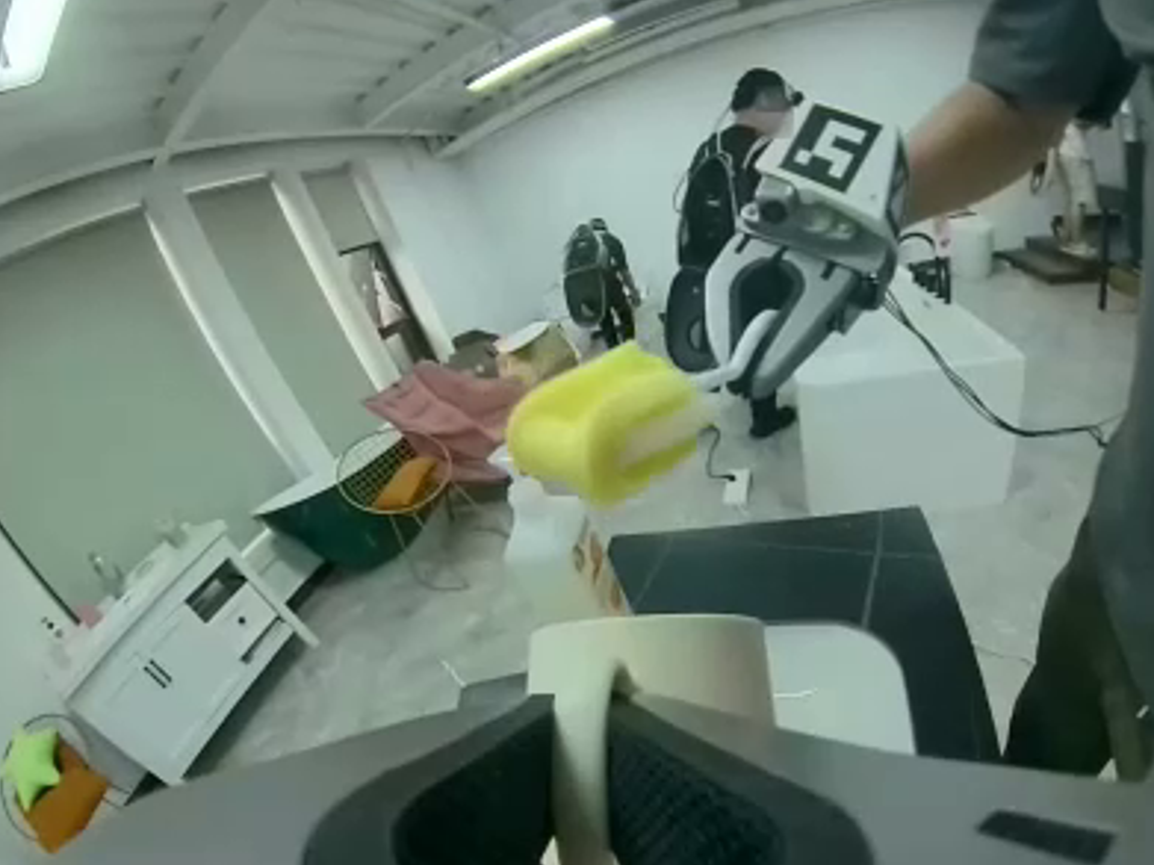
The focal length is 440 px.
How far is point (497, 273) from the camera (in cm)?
466.2
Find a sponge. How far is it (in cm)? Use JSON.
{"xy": [615, 423], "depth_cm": 15.1}
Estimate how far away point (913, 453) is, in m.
1.324
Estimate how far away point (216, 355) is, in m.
2.222
